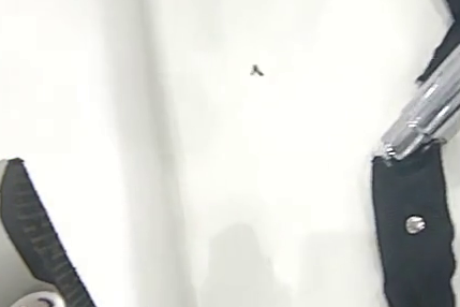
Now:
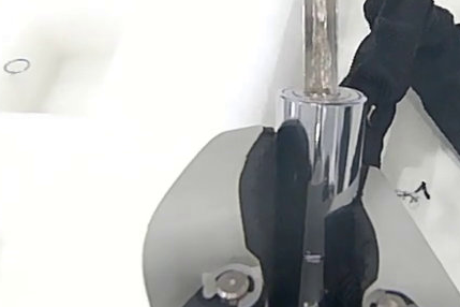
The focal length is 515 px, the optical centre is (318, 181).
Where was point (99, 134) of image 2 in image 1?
out of view
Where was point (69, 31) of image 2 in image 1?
out of view
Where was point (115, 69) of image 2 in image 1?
out of view
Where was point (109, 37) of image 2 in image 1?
out of view
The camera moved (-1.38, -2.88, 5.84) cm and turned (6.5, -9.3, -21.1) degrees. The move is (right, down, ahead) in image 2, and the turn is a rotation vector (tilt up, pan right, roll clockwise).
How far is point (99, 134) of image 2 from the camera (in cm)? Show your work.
Match in image 1: out of view, so can't triangulate
Estimated depth ≈ 18.6 cm
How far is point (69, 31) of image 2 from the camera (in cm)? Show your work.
Match in image 1: out of view, so can't triangulate
Estimated depth ≈ 22.1 cm
